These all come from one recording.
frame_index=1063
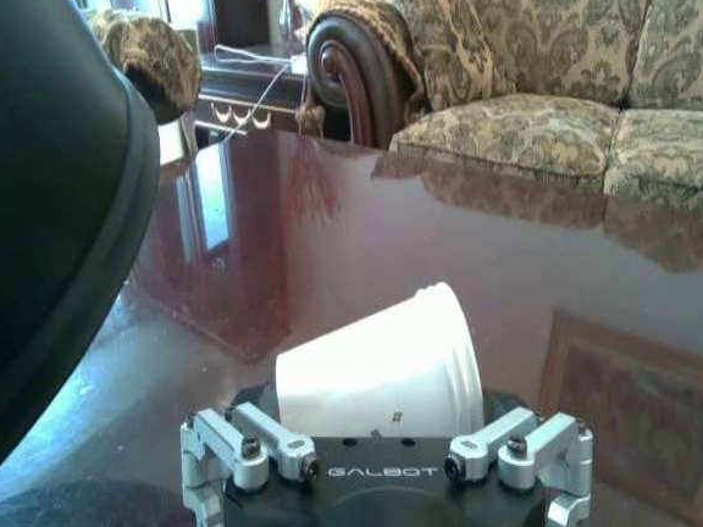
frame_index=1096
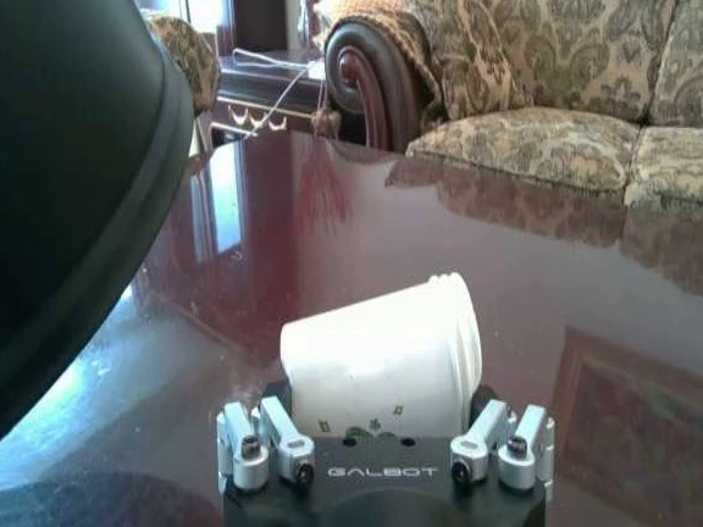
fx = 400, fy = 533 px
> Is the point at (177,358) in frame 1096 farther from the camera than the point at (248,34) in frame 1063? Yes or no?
No
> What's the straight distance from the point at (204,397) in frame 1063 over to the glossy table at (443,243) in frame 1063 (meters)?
~0.296 m
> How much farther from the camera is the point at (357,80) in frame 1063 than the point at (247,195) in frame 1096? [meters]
0.595 m
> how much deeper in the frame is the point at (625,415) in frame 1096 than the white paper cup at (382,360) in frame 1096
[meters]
~0.097 m
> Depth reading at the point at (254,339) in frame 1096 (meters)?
~0.331 m
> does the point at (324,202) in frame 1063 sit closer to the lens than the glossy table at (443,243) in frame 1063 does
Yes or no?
No
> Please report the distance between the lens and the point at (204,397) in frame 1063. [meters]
~0.291 m
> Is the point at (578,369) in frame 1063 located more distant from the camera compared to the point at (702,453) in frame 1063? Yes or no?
Yes
